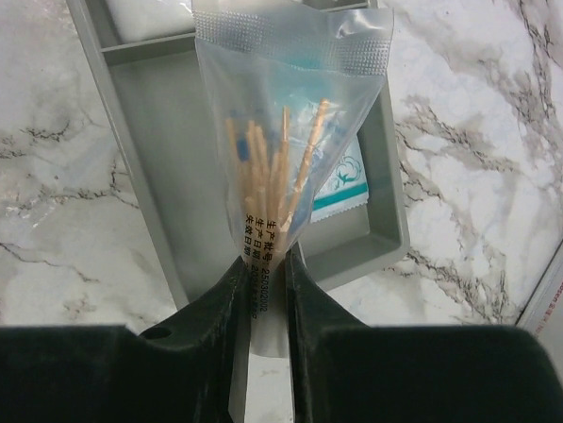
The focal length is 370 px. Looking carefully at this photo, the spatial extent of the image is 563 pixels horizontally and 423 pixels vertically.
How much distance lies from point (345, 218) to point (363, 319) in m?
0.082

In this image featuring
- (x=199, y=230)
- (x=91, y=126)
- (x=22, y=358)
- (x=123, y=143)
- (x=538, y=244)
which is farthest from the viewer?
(x=538, y=244)

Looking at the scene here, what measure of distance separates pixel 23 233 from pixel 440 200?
0.269m

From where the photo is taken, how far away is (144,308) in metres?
0.217

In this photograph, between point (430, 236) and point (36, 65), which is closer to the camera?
point (36, 65)

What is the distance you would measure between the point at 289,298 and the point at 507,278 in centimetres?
30.4

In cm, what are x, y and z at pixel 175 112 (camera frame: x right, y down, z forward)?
(-5.7, -5.3, 20.1)

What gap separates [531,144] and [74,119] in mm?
331

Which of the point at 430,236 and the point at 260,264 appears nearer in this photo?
the point at 260,264

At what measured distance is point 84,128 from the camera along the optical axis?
0.188 m

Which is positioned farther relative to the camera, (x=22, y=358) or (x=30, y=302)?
(x=30, y=302)

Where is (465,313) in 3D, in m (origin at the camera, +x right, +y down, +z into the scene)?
(0.158, 0.088, 0.314)

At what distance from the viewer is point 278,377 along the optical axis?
26.0cm

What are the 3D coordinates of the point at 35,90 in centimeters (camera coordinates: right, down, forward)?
(-11.8, -5.8, 17.7)

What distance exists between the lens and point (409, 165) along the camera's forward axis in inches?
10.33

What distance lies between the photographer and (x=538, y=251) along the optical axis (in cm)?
33.2

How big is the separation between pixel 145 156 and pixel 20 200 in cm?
6.4

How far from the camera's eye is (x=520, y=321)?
0.339 m

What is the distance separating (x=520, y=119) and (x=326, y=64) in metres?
0.242

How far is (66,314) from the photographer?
203 millimetres

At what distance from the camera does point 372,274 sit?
0.271 metres

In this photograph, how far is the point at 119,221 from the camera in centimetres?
20.3

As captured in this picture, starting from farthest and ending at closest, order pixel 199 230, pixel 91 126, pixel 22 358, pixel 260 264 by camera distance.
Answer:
pixel 199 230
pixel 91 126
pixel 260 264
pixel 22 358
